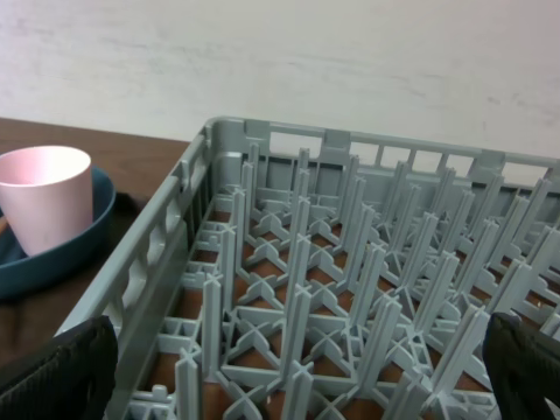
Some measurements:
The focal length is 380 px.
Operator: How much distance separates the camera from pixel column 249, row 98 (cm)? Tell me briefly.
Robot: 56.3 cm from the camera.
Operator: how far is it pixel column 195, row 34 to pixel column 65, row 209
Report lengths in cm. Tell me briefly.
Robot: Straight line: 33.2 cm.
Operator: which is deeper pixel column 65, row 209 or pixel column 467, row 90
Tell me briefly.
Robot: Pixel column 467, row 90, by depth.
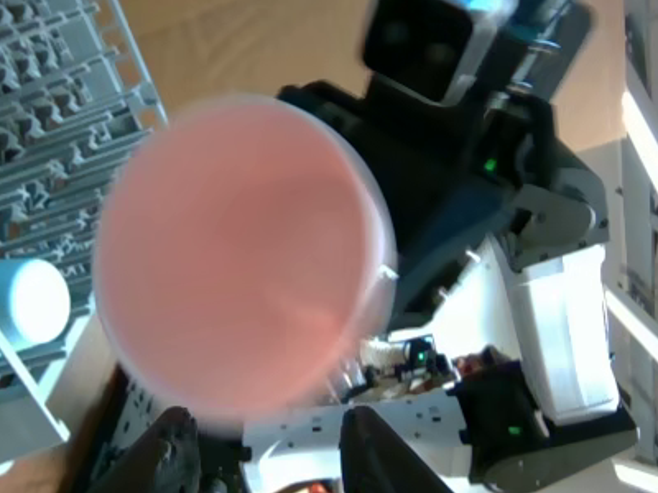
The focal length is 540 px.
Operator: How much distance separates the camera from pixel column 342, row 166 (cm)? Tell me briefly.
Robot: 11.1 cm from the camera.
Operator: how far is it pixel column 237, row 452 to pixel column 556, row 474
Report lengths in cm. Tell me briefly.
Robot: Straight line: 26.3 cm.
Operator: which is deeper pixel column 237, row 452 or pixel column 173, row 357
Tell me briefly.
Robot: Pixel column 237, row 452, by depth.
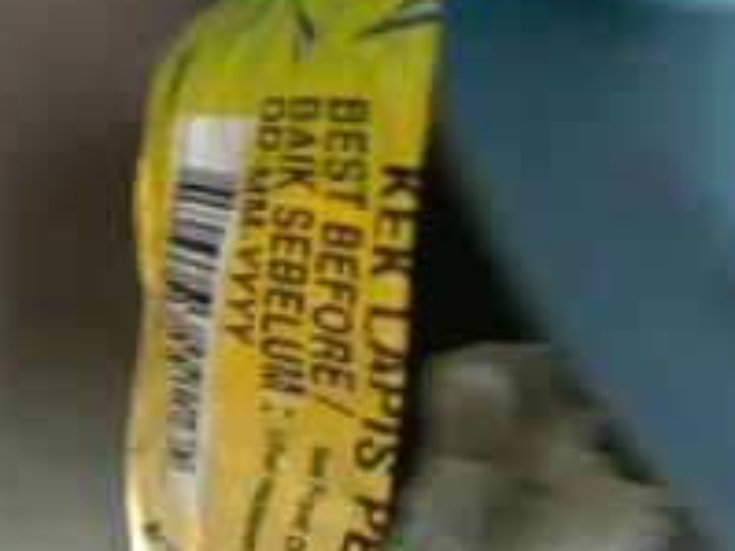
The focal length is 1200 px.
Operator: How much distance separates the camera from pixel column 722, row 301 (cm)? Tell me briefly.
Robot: 15.1 cm from the camera.
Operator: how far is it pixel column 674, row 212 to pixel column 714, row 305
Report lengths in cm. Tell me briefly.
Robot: Straight line: 1.2 cm.
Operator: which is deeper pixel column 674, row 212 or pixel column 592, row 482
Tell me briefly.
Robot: Pixel column 674, row 212, by depth.
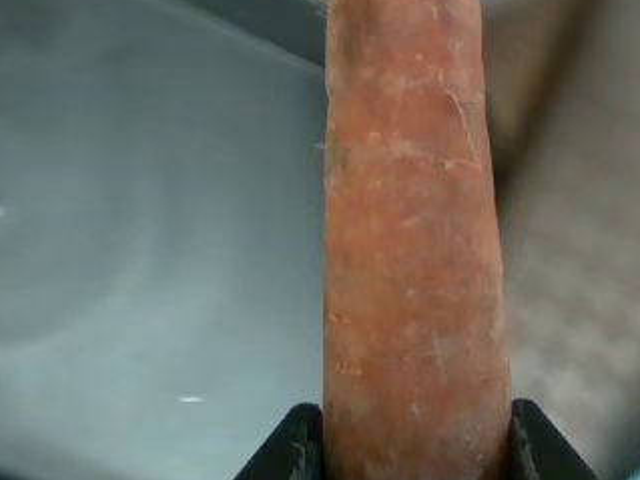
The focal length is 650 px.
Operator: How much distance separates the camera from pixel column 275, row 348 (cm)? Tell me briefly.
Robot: 21.9 cm from the camera.
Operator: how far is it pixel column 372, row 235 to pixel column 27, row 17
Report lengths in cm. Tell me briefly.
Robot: Straight line: 17.5 cm.
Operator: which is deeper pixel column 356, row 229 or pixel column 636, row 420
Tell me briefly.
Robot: Pixel column 636, row 420, by depth.
